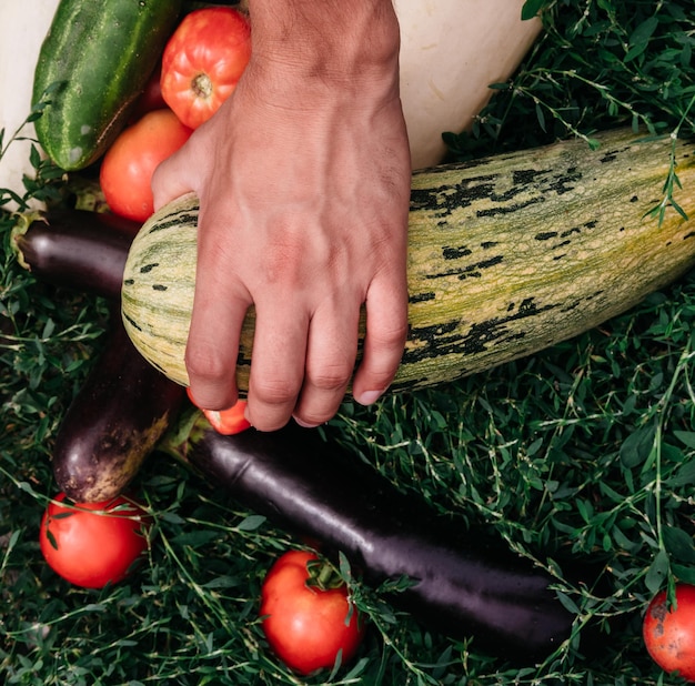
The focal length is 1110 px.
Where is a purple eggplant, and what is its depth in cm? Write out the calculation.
Location: (391, 538)
Endpoints: (204, 432), (564, 638)
Size in the image = sqrt((564 - 204)^2 + (638 - 432)^2) = 415 px
Real size ≈ 21.2 cm
Depth = focal length * real size / size in the image = 1110 * 21.2 / 415 = 56.7 cm
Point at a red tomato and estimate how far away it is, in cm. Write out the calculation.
Location: (306, 616)
Endpoints: (275, 562), (334, 663)
Size in the image = sqrt((334 - 275)^2 + (663 - 562)^2) = 117 px
Real size ≈ 6.0 cm
Depth = focal length * real size / size in the image = 1110 * 6.0 / 117 = 56.9 cm
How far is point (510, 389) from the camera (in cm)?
58.0
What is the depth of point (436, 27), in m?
0.534
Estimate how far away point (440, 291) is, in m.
0.472
